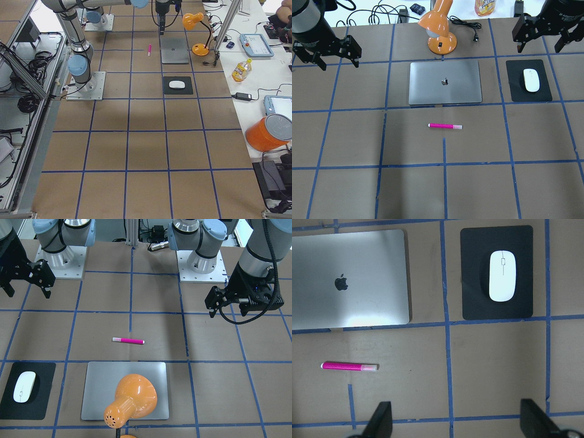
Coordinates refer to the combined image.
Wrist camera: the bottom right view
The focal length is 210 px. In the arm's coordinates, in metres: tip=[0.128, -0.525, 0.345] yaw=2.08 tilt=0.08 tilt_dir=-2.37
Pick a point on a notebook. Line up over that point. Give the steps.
Notebook: pixel (373, 264)
Where the gripper would land: (447, 346)
Error right in the image ≈ -0.166 m
Error up in the image ≈ 0.197 m
Image right, in the arm's axes = (cos(yaw), sin(yaw)) = (cos(2.08), sin(2.08)) = (-0.487, 0.873)
Image up, in the arm's axes = (-sin(yaw), cos(yaw)) = (-0.873, -0.487)
Move = error right × image right + error up × image up = -0.166 × (-0.487, 0.873) + 0.197 × (-0.873, -0.487) = (-0.091, -0.241) m
New position = tip + move = (0.128, -0.525) + (-0.091, -0.241) = (0.037, -0.766) m
Distance to move = √((-0.091)² + (-0.241)²) = 0.258 m
Lined up before moving (within 0.02 m)? 0.258 ≥ 0.02, so no
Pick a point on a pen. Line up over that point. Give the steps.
Pen: pixel (349, 367)
Where the gripper would land: (447, 346)
Error right in the image ≈ -0.237 m
Error up in the image ≈ -0.045 m
Image right, in the arm's axes = (cos(yaw), sin(yaw)) = (cos(2.08), sin(2.08)) = (-0.487, 0.873)
Image up, in the arm's axes = (-sin(yaw), cos(yaw)) = (-0.873, -0.487)
Move = error right × image right + error up × image up = -0.237 × (-0.487, 0.873) + (-0.045) × (-0.873, -0.487) = (0.155, -0.185) m
New position = tip + move = (0.128, -0.525) + (0.155, -0.185) = (0.283, -0.710) m
Distance to move = √(0.155² + (-0.185)²) = 0.241 m
Lined up before moving (within 0.02 m)? 0.241 ≥ 0.02, so no
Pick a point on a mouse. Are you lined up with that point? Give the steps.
Mouse: pixel (502, 275)
Where the gripper would land: (447, 346)
Error right in the image ≈ 0.123 m
Error up in the image ≈ 0.160 m
Image right, in the arm's axes = (cos(yaw), sin(yaw)) = (cos(2.08), sin(2.08)) = (-0.487, 0.873)
Image up, in the arm's axes = (-sin(yaw), cos(yaw)) = (-0.873, -0.487)
Move = error right × image right + error up × image up = 0.123 × (-0.487, 0.873) + 0.160 × (-0.873, -0.487) = (-0.200, 0.029) m
New position = tip + move = (0.128, -0.525) + (-0.200, 0.029) = (-0.072, -0.496) m
Distance to move = √((-0.200)² + 0.029²) = 0.202 m
Lined up (within 0.02 m)? 0.202 ≥ 0.02, so no
